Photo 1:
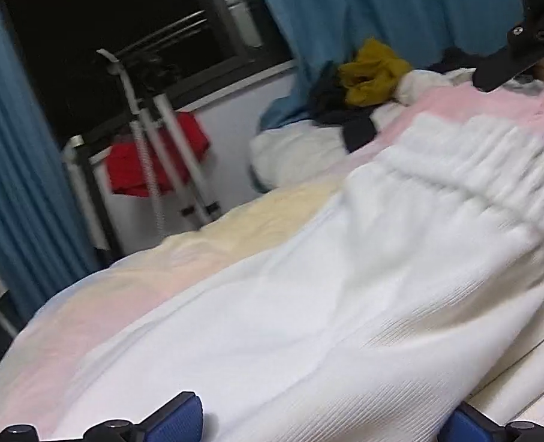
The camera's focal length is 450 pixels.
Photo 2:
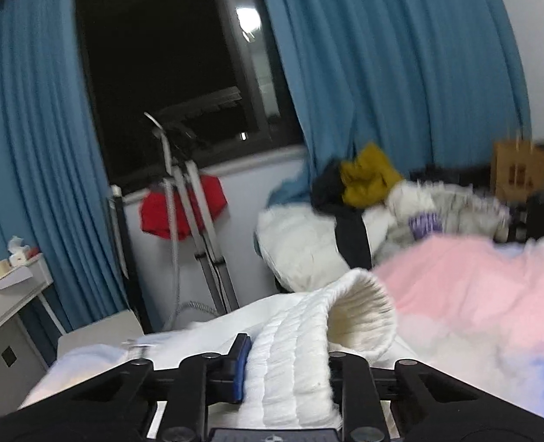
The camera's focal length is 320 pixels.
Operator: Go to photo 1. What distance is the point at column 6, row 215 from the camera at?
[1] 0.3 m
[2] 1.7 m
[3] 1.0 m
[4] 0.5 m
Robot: 2
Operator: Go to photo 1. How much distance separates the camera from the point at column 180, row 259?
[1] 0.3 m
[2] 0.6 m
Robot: 2
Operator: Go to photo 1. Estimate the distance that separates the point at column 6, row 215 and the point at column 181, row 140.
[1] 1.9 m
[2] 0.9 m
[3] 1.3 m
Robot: 2
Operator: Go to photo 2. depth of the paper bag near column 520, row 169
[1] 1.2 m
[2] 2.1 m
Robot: 1
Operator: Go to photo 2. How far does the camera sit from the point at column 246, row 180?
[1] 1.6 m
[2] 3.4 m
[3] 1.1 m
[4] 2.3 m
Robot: 1
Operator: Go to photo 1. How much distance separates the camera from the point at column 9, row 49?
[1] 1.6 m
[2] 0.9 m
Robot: 1
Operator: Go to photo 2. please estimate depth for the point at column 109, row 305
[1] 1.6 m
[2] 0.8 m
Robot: 1
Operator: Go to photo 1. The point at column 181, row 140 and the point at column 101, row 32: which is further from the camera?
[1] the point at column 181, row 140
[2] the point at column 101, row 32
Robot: 2
